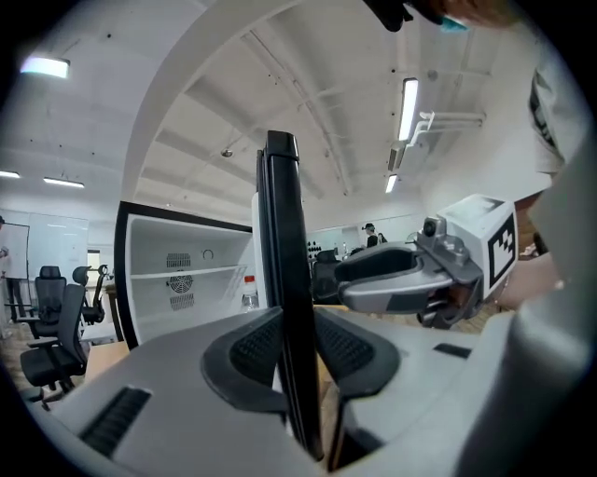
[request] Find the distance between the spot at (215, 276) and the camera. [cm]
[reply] Close to 52.4 cm.
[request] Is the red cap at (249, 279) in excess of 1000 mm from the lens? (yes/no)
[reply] no
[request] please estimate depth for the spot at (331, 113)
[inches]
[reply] It's roughly 79.1 in from the lens.
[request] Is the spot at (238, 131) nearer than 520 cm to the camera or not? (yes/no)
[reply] yes
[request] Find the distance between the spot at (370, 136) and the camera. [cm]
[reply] Looks like 255.8 cm.
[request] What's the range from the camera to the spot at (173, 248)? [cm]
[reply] Roughly 39.9 cm.
